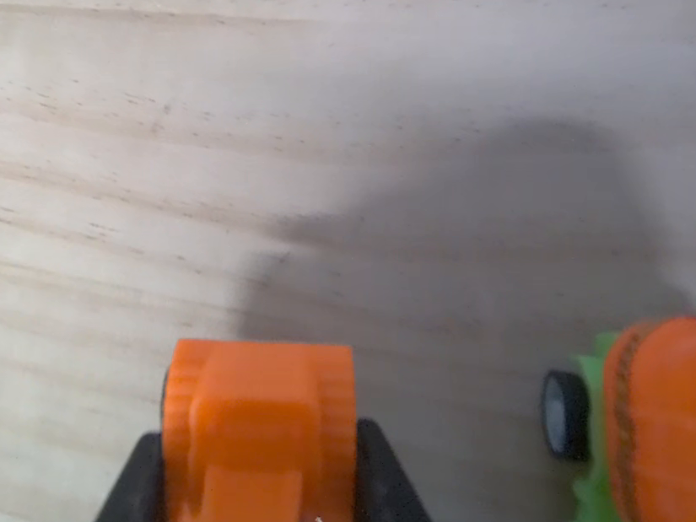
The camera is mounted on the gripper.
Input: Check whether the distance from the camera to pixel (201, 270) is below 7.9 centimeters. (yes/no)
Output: No.
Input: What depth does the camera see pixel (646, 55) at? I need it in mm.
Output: 118 millimeters.
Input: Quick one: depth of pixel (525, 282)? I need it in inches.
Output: 4.6 inches.
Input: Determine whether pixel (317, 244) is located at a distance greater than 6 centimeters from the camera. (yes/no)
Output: Yes.
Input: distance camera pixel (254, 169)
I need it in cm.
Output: 12.2 centimeters.
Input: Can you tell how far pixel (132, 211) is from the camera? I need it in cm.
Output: 12.3 centimeters.
